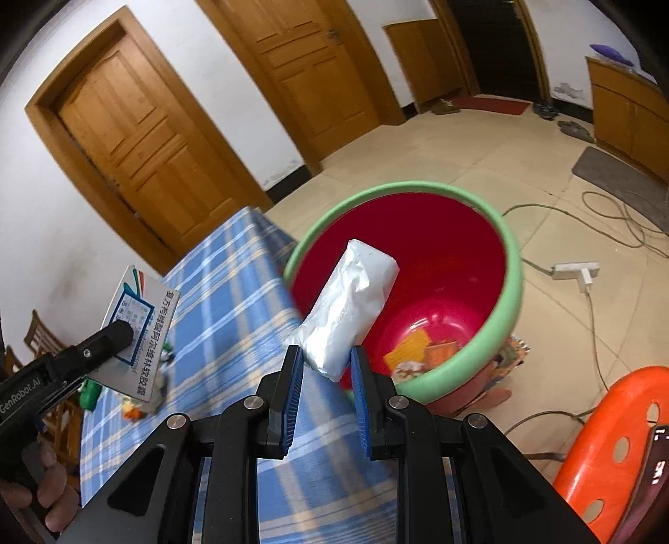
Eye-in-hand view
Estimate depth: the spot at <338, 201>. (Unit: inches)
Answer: approx. 55 in
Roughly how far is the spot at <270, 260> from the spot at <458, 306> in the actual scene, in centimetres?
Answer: approx. 30 cm
